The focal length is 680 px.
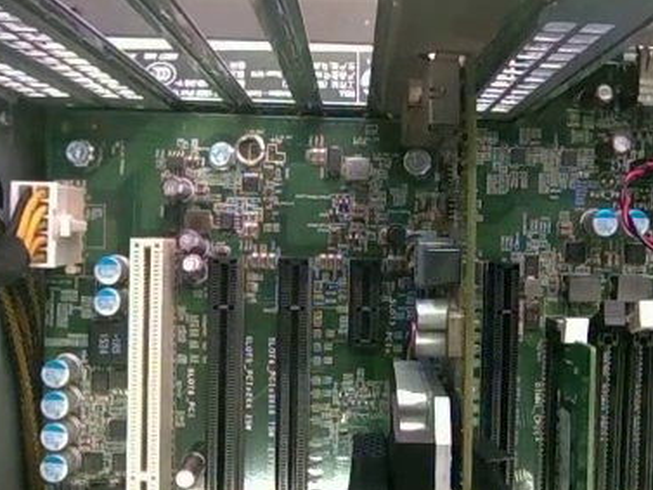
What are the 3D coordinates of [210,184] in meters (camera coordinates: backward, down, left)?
(-0.208, -0.018, 0.034)

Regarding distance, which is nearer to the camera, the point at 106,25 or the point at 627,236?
the point at 106,25

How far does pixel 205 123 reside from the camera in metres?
0.21

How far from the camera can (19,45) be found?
0.14 meters

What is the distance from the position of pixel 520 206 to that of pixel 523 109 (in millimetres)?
31

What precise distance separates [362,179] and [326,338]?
49 millimetres

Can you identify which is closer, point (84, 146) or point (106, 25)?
point (106, 25)

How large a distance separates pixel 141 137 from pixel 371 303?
3.33 inches

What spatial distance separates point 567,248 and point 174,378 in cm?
12.4

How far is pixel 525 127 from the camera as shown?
203 millimetres

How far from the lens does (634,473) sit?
0.20 metres

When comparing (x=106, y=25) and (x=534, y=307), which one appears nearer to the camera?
(x=106, y=25)

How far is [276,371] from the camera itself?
0.677 feet

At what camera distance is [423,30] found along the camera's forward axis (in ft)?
0.39

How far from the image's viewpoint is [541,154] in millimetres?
203

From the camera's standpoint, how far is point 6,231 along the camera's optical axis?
181mm

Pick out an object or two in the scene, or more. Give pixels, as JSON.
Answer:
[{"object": "gpu", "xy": [425, 444]}]

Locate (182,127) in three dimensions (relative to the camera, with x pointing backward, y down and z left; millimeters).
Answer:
(-208, -35, 42)
